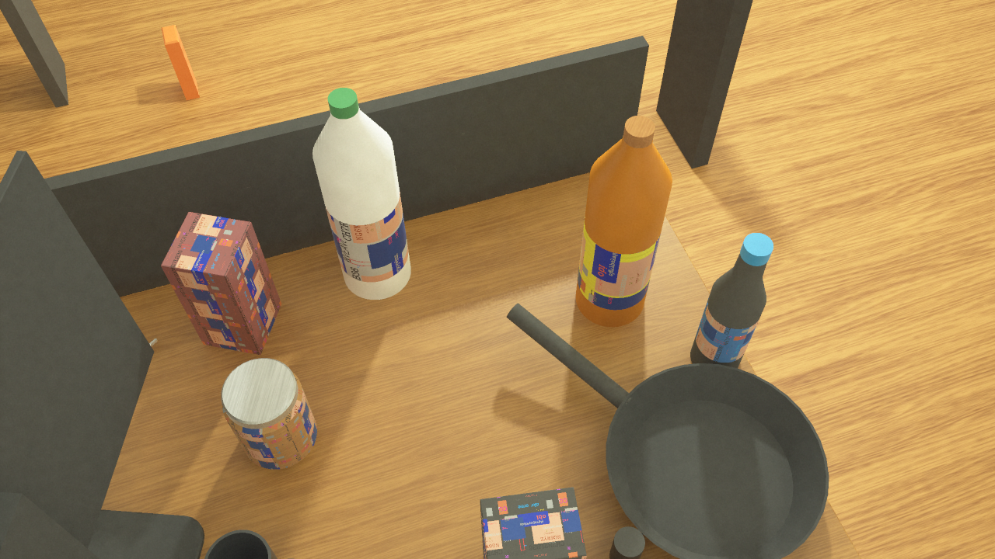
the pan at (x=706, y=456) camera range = 102.6 cm
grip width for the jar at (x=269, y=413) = 8.1 cm
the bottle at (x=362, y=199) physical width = 8.5 cm
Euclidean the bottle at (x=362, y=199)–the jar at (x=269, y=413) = 25.0 cm
